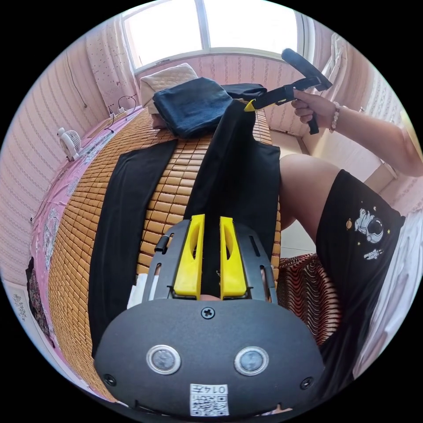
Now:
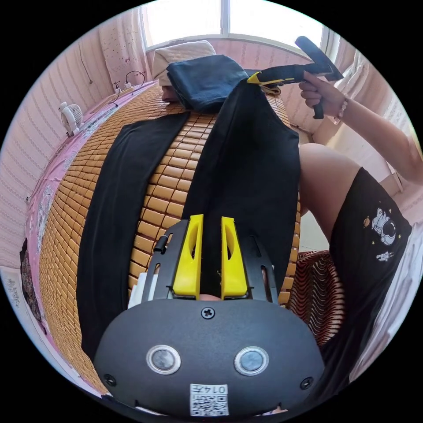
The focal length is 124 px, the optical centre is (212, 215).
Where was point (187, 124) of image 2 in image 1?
[176, 151]
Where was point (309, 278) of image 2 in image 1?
[302, 281]
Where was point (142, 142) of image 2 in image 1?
[138, 171]
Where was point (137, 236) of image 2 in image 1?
[140, 254]
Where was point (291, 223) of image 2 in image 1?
[273, 232]
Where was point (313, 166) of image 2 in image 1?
[292, 177]
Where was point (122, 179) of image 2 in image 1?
[124, 206]
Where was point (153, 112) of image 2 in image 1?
[146, 140]
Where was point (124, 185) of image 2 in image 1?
[126, 211]
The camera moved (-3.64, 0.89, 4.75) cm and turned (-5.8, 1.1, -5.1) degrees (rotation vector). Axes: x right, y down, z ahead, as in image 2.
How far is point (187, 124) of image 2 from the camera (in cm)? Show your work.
Same point in image 1: (176, 151)
Lens distortion: too large to triangulate
Depth by eye ≈ 33.3 cm
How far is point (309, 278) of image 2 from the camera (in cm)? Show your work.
Same point in image 1: (302, 281)
Lens distortion: too large to triangulate
Depth by eye ≈ 29.9 cm
